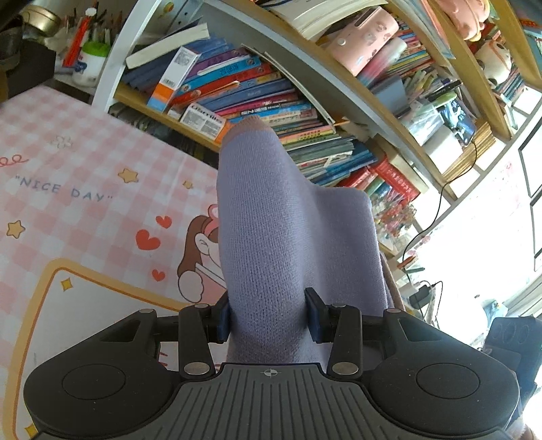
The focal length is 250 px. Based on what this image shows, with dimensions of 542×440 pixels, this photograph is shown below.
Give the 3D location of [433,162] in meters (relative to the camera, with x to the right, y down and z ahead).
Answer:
(0.419, -0.183, 0.543)

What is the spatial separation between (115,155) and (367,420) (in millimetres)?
448

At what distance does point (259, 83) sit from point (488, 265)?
2.20 m

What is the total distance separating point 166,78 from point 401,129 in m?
0.52

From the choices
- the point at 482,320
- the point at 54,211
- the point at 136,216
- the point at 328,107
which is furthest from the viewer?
the point at 482,320

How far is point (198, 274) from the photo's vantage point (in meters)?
0.31

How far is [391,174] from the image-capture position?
0.67 metres

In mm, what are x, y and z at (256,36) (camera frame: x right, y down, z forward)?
(-41, -530, 529)

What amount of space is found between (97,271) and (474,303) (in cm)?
259.2

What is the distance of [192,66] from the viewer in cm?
41.2

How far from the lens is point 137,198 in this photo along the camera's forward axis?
327 mm

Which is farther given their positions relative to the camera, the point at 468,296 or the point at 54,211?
the point at 468,296

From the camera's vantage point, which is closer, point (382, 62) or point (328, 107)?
point (382, 62)

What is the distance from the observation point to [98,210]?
0.882 feet

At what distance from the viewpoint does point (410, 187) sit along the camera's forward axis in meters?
0.70

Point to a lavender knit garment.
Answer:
(291, 237)

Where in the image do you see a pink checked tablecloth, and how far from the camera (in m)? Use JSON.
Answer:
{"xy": [75, 203], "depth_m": 0.249}

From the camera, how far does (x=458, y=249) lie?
1310 millimetres

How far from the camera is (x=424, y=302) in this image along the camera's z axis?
1.960ft
